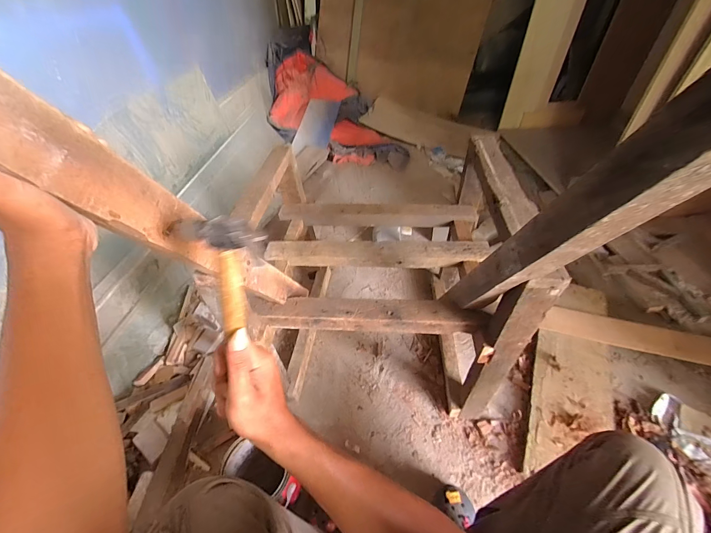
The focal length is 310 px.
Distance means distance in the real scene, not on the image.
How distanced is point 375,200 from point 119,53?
1.089 meters

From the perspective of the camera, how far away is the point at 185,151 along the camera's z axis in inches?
52.12

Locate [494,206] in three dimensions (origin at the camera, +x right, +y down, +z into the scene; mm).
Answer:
(271, -117, 599)

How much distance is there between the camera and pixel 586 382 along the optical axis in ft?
2.779

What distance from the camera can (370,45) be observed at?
2.091 m

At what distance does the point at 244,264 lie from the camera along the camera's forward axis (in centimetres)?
51.1

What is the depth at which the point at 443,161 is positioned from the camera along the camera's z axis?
5.916 ft

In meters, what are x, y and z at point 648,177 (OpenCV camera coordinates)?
(0.221, -0.067, 0.232)

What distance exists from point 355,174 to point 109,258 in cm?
119.7

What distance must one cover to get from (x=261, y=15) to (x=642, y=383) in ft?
8.668

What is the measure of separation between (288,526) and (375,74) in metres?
2.411

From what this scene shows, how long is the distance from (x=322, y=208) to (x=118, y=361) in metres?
0.752

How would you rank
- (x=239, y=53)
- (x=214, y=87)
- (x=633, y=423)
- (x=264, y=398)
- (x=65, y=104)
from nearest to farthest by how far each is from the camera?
1. (x=264, y=398)
2. (x=633, y=423)
3. (x=65, y=104)
4. (x=214, y=87)
5. (x=239, y=53)

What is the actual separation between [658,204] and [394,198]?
1.303m

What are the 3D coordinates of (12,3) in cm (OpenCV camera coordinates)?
(-85.7, -65.7, 77.0)

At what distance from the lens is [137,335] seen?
3.192ft

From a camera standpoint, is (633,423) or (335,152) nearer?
(633,423)

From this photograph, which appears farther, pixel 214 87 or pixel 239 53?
pixel 239 53

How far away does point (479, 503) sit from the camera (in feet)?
2.321

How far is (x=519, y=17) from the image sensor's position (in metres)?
1.638

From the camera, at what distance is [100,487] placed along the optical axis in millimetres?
201

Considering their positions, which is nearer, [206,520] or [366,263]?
[206,520]

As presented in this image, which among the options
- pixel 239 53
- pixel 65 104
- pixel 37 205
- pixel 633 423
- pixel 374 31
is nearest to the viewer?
pixel 37 205
